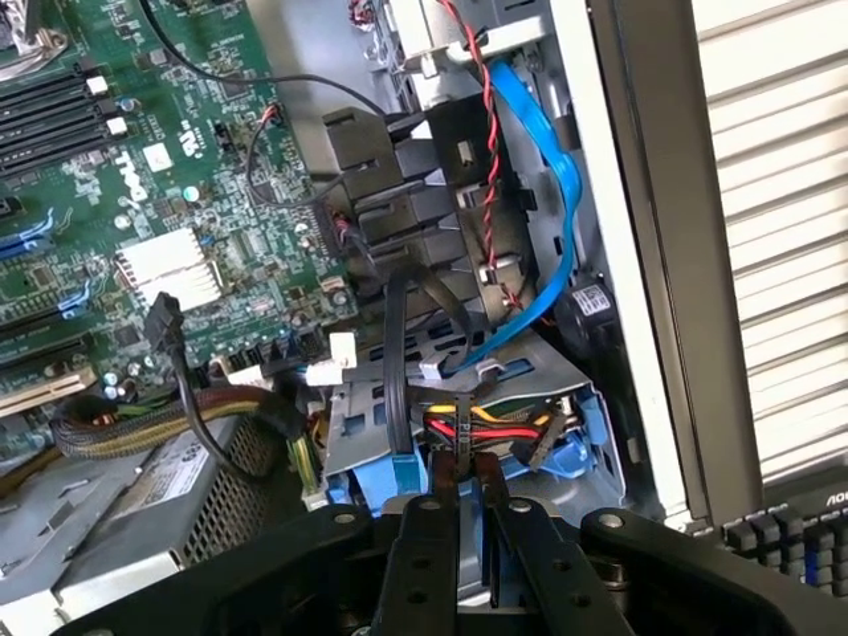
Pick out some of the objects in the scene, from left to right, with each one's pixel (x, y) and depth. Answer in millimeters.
1. black ram slot: [28, 115], 275 mm
2. black ram slot: [33, 322], 300 mm
3. black ram slot: [35, 158], 281 mm
4. black ram slot: [43, 130], 277 mm
5. black ram slot: [62, 82], 272 mm
6. black ram slot: [66, 349], 302 mm
7. metal power supply: [80, 537], 214 mm
8. green motherboard: [122, 172], 290 mm
9. black power connector: [163, 329], 252 mm
10. blue drive bracket: [376, 481], 206 mm
11. blue flat cable: [506, 81], 180 mm
12. blue drive bracket: [590, 406], 207 mm
13. white slatted panel: [775, 72], 346 mm

